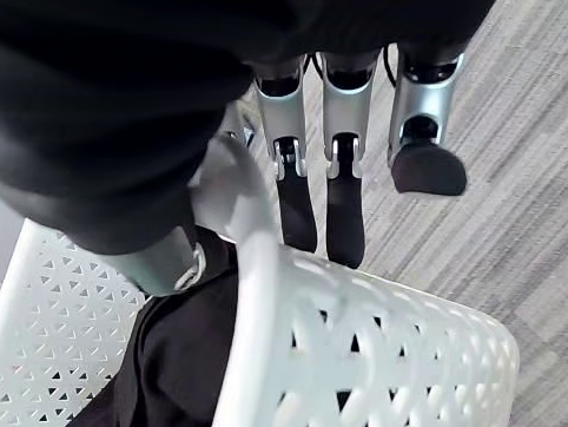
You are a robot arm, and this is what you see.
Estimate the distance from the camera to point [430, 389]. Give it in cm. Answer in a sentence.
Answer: The distance between the lens and point [430, 389] is 12.9 cm.
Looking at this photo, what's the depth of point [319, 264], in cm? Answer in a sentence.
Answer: Looking through the camera, point [319, 264] is about 9.8 cm away.
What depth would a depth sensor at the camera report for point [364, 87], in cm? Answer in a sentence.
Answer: The depth of point [364, 87] is 13.2 cm.
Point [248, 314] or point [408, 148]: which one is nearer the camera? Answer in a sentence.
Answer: Between point [248, 314] and point [408, 148], the lens is nearest to point [248, 314].
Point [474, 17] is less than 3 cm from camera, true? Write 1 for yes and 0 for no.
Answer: 0
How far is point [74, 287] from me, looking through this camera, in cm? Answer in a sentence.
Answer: Looking through the camera, point [74, 287] is about 25.8 cm away.
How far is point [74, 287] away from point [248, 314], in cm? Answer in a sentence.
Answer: In the real scene, point [74, 287] and point [248, 314] are separated by 22.8 cm, point to point.
